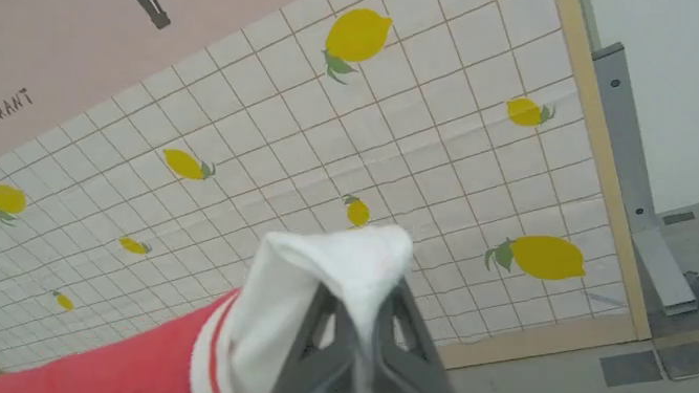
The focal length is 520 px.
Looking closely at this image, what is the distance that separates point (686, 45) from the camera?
676 millimetres

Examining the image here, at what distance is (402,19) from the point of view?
0.537m

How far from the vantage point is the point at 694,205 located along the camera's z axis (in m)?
0.815

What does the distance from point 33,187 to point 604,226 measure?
2.586ft

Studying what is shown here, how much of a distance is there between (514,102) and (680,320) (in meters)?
0.433

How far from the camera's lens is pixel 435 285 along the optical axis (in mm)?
740

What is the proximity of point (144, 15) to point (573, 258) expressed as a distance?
0.592 m

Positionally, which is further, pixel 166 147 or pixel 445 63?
pixel 166 147

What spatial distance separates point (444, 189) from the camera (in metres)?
0.641

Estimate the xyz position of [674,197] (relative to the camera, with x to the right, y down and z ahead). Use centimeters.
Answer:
(50.3, 0.2, 80.4)

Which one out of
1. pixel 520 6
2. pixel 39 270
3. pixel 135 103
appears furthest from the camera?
pixel 39 270

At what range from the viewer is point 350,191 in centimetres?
66.9

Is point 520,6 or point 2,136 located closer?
point 520,6

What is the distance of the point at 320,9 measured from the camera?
0.546m

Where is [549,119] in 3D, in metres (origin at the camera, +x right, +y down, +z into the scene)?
(0.216, -0.082, 0.568)

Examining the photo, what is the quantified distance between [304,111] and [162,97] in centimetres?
17.6

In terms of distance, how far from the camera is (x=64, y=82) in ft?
2.114

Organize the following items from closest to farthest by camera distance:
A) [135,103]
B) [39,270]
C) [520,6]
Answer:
[520,6] < [135,103] < [39,270]

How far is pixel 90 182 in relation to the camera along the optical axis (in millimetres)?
735

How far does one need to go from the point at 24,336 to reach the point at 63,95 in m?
0.618

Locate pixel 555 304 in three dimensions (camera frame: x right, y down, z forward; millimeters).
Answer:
(289, 152, 721)

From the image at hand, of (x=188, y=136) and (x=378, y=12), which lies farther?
(x=188, y=136)

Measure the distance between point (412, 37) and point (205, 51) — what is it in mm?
231
